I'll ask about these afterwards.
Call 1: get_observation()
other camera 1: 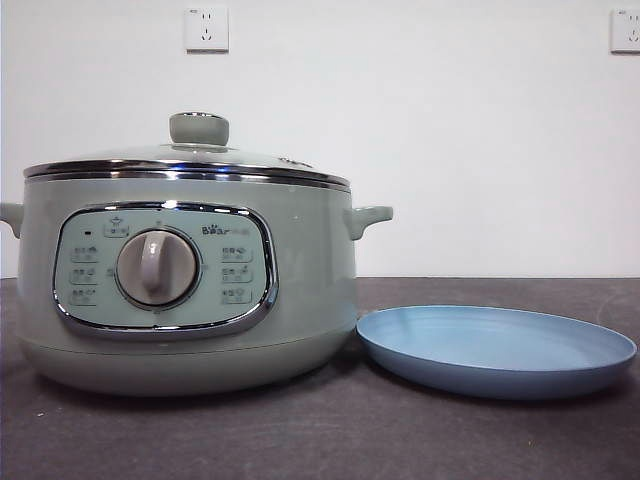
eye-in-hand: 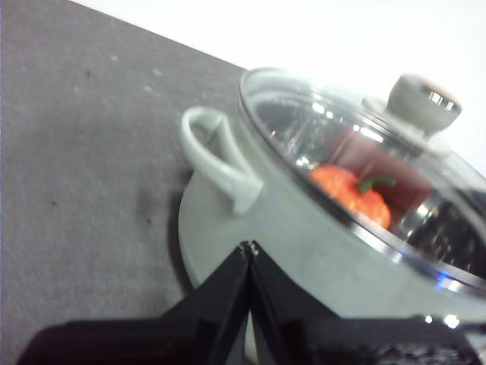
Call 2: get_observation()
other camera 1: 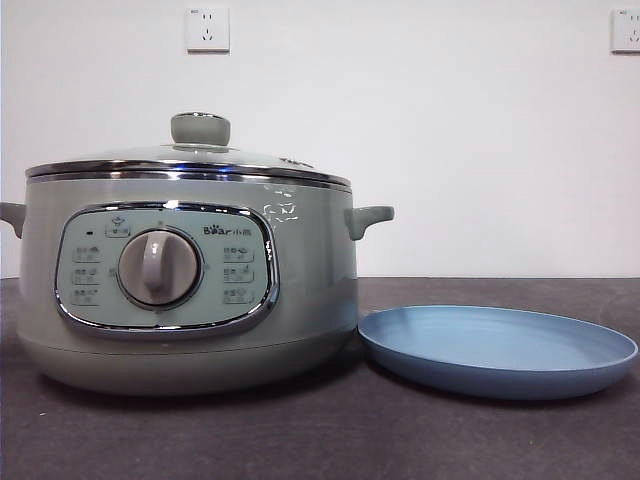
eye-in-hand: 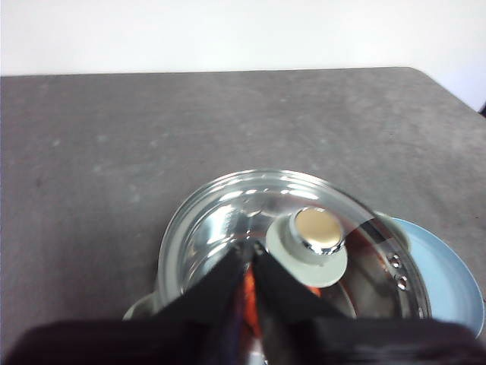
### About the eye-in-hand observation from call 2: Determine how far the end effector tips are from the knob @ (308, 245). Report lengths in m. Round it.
0.13 m

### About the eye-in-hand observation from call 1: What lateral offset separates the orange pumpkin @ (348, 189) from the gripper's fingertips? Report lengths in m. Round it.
0.09 m to the right

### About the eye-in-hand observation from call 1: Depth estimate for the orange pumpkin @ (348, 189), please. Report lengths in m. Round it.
0.29 m

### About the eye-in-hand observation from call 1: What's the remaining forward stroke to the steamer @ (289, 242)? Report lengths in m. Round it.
0.05 m

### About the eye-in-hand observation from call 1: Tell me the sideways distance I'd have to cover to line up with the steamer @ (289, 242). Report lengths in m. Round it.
0.02 m to the right

